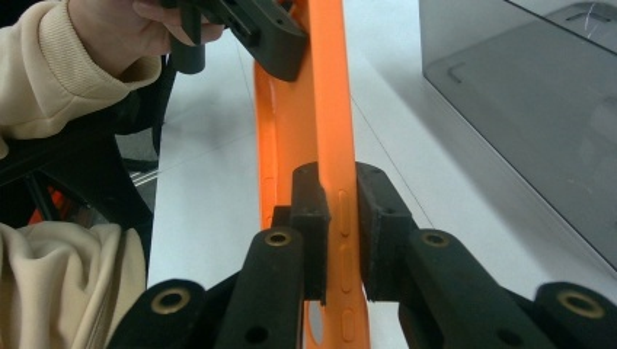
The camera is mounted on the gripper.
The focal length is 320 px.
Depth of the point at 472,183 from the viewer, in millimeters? 205 mm
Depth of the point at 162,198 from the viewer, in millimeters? 284 mm
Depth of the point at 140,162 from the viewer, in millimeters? 1442 mm
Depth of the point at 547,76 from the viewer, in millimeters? 144 mm
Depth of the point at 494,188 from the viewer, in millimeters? 198 mm
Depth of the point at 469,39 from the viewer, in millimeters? 190 mm
